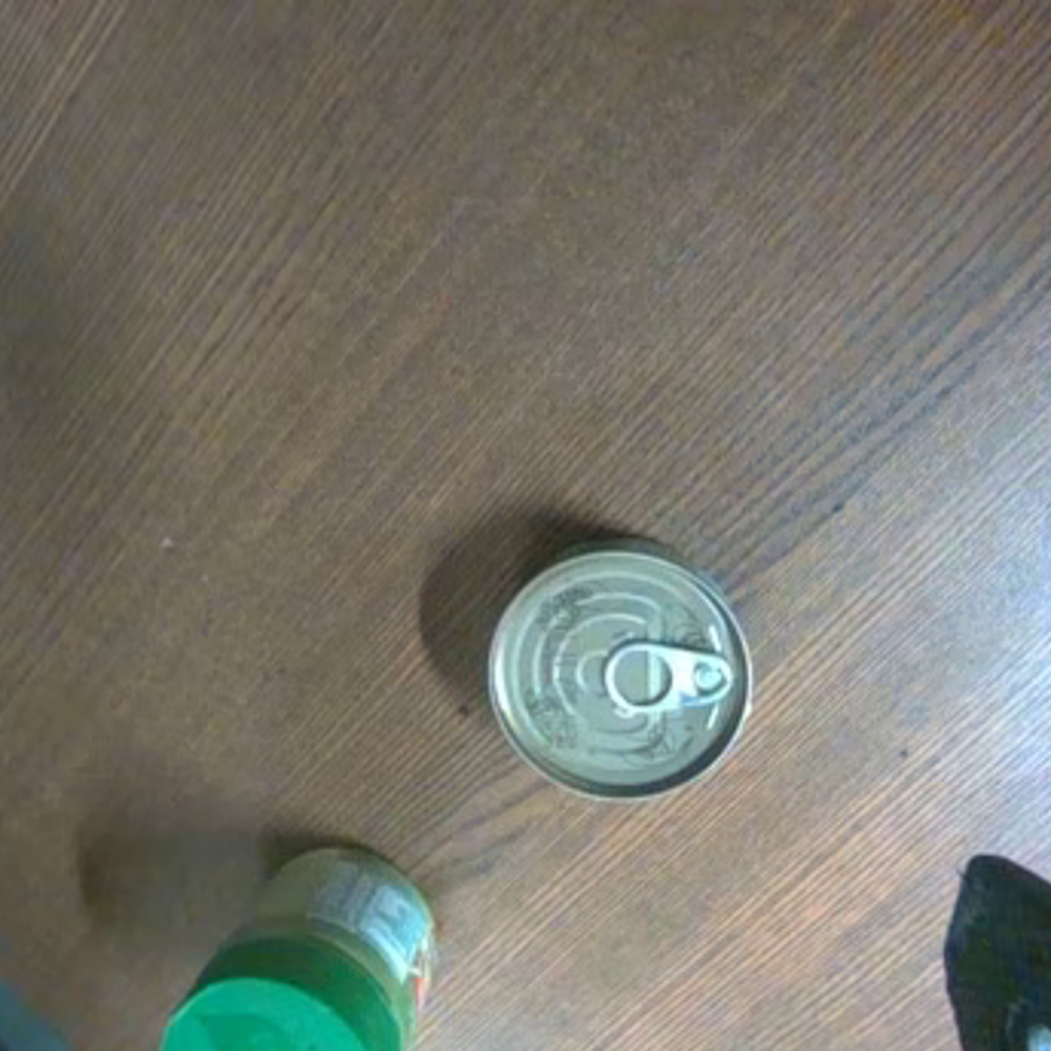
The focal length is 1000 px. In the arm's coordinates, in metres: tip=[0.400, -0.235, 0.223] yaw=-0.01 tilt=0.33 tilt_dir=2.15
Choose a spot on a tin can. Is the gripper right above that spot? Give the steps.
Tin can: pixel (618, 667)
Going straight down, the gripper lands at: (577, 564)
Gap right in the picture ≈ 0.012 m
Gap up in the picture ≈ -0.030 m
Picture right, in the arm's axes = (cos(yaw), sin(yaw)) = (cos(-0.01), sin(-0.01)) = (1.000, -0.010)
Picture up, in the arm's axes = (-sin(yaw), cos(yaw)) = (0.010, 1.000)
Move = gap right · picture right + gap up · picture up = 0.012 · (1.000, -0.010) + (-0.030) · (0.010, 1.000) = (0.012, -0.030) m
Target = tip + move = (0.400, -0.235) + (0.012, -0.030) = (0.412, -0.265) m
Length of the move = √(0.012² + (-0.030)²) = 0.032 m
Lined up (within 0.02 m)? 0.032 ≥ 0.02, so no
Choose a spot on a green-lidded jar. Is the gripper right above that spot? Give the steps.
Green-lidded jar: pixel (291, 1025)
Going straight down, the gripper lands at: (577, 564)
Gap right in the picture ≈ -0.072 m
Gap up in the picture ≈ -0.125 m
Picture right, in the arm's axes = (cos(yaw), sin(yaw)) = (cos(-0.01), sin(-0.01)) = (1.000, -0.010)
Picture up, in the arm's axes = (-sin(yaw), cos(yaw)) = (0.010, 1.000)
Move = gap right · picture right + gap up · picture up = -0.072 · (1.000, -0.010) + (-0.125) · (0.010, 1.000) = (-0.073, -0.124) m
Target = tip + move = (0.400, -0.235) + (-0.073, -0.124) = (0.327, -0.359) m
Length of the move = √((-0.073)² + (-0.124)²) = 0.144 m
Lined up (within 0.02 m)? 0.144 ≥ 0.02, so no
